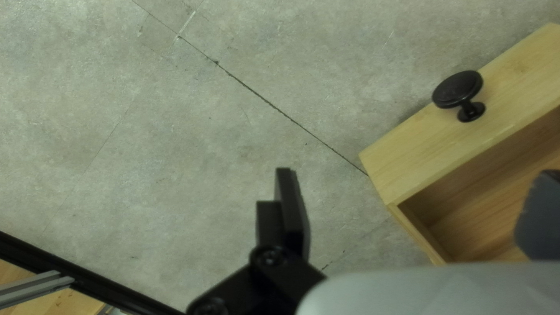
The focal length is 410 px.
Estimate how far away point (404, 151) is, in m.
0.29
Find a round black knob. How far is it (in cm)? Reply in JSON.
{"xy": [458, 89], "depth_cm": 26.2}
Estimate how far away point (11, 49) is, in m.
0.35
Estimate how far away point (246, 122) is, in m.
0.40
